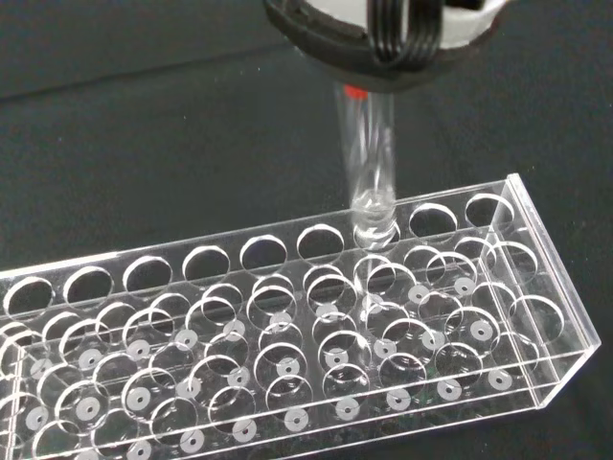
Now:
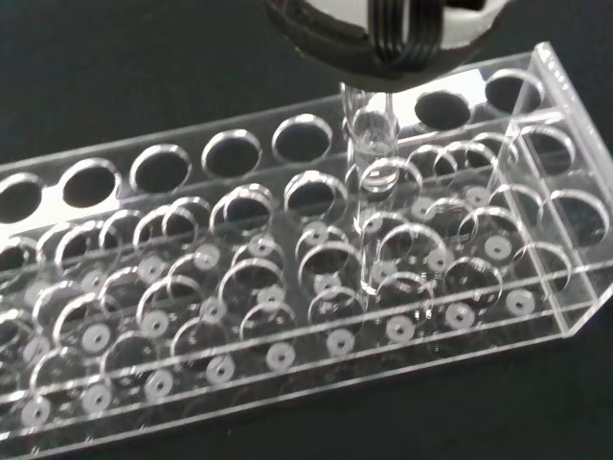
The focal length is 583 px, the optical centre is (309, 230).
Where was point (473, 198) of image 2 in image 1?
[461, 287]
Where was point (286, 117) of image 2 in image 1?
[307, 226]
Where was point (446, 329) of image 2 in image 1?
[437, 399]
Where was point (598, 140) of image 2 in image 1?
[556, 257]
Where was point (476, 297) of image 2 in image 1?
[462, 377]
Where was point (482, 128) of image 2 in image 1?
[466, 234]
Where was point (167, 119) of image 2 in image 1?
[201, 206]
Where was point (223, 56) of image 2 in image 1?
[250, 151]
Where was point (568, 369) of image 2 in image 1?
[539, 437]
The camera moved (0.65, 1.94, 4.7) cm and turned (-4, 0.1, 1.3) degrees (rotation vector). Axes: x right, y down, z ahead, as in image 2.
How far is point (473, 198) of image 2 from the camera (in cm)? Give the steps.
In image 1: (461, 287)
Lens distortion: small
Corrected for the turn = (461, 287) rotated by (4, -0.1, -1.3) degrees = (460, 243)
Disparity in y = 243 - 198 = 45 px
Pixels from centre = 243 - 230 = 13 px
Depth = (focal length · move down - pixels from centre · move ahead) / disparity = (583 · 1.94 - 13 · 4.7) / 45 = (1131.02 - 61.1) / 45 = 1069.92 / 45 = 23.8 cm
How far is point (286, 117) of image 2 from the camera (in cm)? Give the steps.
In image 1: (307, 226)
Lens distortion: small
Corrected for the turn = (307, 226) rotated by (4, -0.1, -1.3) degrees = (305, 185)
Disparity in y = 185 - 117 = 68 px
Pixels from centre = 185 - 230 = -45 px
Depth = (focal length · move down - pixels from centre · move ahead) / disparity = (583 · 1.94 - (-45) · 4.7) / 68 = (1131.02 - (-211.5)) / 68 = 1342.52 / 68 = 19.7 cm
